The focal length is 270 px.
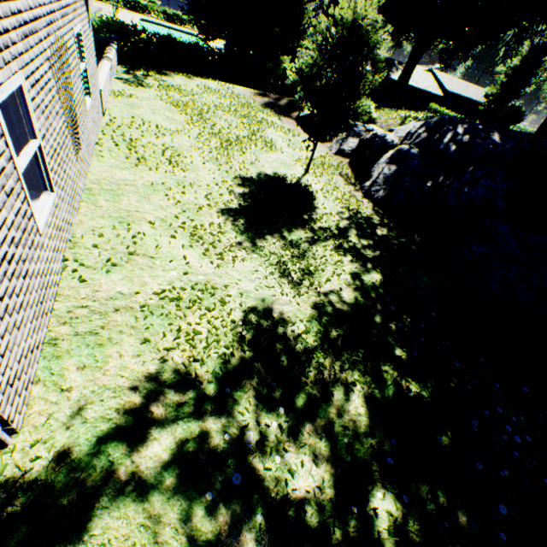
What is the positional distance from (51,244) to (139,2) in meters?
68.1

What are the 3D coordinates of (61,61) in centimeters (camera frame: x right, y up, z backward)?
(-364, 364, -471)

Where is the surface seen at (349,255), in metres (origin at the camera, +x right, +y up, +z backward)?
(2.02, 0.48, -7.21)

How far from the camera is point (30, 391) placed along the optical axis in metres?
3.08

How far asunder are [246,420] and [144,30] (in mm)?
29287

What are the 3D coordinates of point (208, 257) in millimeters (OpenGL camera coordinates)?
(-1269, 311, -5379)

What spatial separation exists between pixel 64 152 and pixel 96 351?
3.61 metres

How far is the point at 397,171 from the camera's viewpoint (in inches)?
400

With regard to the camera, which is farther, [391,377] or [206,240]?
[206,240]

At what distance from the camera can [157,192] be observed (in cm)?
667

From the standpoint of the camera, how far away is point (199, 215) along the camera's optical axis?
21.2 feet

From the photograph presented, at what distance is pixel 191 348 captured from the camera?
381cm

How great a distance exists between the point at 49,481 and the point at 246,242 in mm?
4886

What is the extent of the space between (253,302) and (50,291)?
3.03 m

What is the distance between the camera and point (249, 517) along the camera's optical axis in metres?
2.74

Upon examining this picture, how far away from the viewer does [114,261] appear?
4.50m

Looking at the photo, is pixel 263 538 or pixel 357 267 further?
pixel 357 267

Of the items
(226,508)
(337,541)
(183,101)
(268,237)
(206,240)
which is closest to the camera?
(226,508)

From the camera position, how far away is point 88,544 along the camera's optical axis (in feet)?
7.27

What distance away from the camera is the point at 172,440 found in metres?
2.98

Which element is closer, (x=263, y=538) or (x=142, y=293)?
(x=263, y=538)

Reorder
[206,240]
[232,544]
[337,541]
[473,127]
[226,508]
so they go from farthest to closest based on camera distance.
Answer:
[473,127] > [206,240] > [337,541] > [226,508] > [232,544]

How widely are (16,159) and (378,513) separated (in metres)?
5.72
